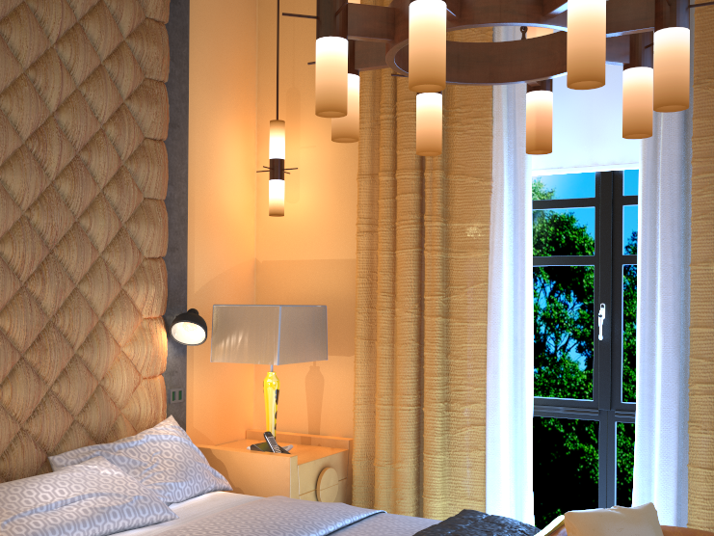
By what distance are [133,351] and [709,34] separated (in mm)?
2990

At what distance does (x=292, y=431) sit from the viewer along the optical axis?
4946mm

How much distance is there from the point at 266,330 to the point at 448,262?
39.0 inches

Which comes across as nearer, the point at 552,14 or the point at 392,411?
the point at 552,14

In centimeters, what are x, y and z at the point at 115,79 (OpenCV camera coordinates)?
(-113, -88, 399)

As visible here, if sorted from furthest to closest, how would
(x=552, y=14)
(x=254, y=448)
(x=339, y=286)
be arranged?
(x=339, y=286) → (x=254, y=448) → (x=552, y=14)

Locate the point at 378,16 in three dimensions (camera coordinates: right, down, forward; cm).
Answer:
(6, -68, 236)

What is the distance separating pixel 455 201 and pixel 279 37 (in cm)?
158

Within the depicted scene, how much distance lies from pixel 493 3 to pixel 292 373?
10.3 ft

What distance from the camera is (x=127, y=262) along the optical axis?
4.00m

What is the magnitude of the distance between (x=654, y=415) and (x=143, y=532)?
2.34 meters

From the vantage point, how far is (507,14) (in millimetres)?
2175

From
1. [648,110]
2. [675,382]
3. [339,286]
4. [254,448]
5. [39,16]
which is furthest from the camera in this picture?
[339,286]

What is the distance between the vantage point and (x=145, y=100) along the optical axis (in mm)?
4136

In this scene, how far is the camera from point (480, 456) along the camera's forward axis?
4267mm

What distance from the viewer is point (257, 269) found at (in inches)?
201

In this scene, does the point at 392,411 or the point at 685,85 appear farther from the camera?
the point at 392,411

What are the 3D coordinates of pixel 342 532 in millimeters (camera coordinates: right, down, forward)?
(-56, 1030, 3285)

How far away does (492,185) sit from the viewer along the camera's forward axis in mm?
4291

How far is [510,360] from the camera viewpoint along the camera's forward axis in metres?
4.26

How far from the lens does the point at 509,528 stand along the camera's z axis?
127 inches

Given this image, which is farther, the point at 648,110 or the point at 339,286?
the point at 339,286

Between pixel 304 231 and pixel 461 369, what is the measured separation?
127 cm
